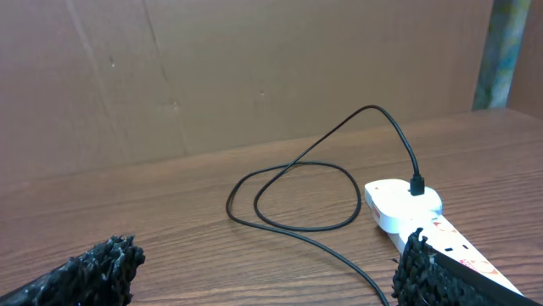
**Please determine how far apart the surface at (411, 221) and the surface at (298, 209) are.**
6.2 inches

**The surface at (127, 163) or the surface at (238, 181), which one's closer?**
the surface at (238, 181)

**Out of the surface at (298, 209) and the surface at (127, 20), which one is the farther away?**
the surface at (127, 20)

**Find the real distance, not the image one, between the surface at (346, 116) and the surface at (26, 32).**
26.4 inches

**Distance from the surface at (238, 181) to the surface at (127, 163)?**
12.5 inches

